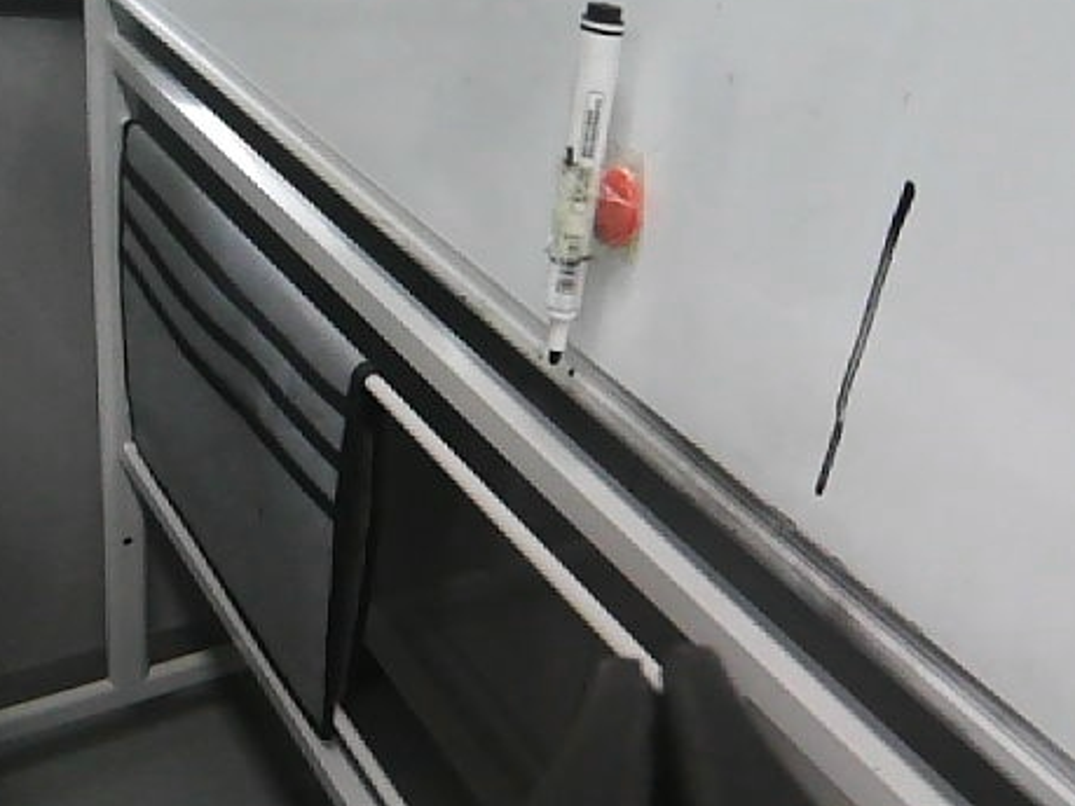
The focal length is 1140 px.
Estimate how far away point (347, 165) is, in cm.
61.8
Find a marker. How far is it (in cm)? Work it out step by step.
Pixel: (577, 193)
Edges: (552, 364), (606, 2)
Size in pixels = √((606 - 552)² + (364 - 2)²) = 366 px
Physical size ≈ 13.8 cm
Depth = focal length · physical size / size in pixels = 1140 · 13.8 / 366 = 43.0 cm
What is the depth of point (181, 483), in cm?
94.4
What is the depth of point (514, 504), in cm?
54.9
